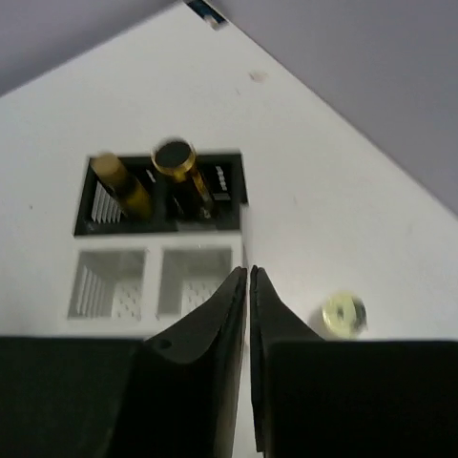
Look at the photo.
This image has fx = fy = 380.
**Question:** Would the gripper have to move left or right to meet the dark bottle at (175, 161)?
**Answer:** left

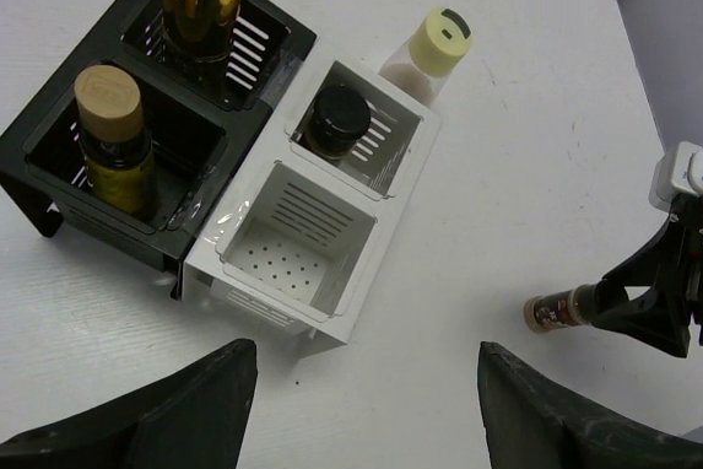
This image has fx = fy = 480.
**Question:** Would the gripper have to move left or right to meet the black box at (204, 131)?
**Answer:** left

